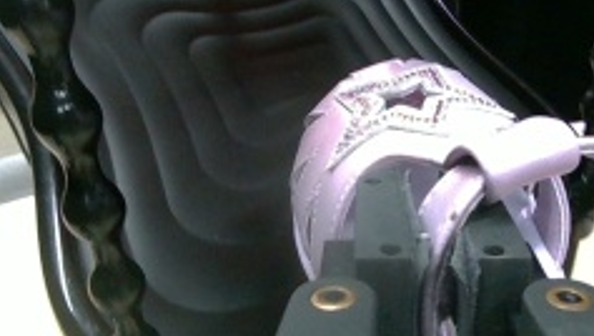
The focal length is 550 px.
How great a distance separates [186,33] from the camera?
313mm

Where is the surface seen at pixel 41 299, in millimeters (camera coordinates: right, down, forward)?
(-169, 89, 388)

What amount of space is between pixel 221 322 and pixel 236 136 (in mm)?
96

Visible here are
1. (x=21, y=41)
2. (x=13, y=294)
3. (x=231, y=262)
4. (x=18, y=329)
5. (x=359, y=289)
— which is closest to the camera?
(x=359, y=289)

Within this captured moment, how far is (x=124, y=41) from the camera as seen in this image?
0.301 meters

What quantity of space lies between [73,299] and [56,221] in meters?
0.033

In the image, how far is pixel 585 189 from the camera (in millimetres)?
275

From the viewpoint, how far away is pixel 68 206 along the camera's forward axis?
15.5cm

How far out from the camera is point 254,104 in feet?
0.954

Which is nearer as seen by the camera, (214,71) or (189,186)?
(189,186)

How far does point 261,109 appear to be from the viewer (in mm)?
290

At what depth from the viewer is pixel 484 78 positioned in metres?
0.336

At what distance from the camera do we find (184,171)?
0.843 ft

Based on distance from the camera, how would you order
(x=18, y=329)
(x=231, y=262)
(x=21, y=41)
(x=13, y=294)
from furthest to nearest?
(x=13, y=294) > (x=18, y=329) > (x=231, y=262) > (x=21, y=41)

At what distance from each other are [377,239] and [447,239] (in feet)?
0.040

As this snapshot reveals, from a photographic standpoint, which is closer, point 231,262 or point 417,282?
point 417,282

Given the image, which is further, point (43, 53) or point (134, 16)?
point (134, 16)

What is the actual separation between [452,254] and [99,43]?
258 mm

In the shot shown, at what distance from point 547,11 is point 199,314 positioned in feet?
5.258

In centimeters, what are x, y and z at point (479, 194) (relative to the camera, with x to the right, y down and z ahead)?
(3.1, 0.4, 8.8)

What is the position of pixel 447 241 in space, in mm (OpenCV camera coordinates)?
(24, 12, 85)

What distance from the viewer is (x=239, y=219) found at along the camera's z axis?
0.812 ft
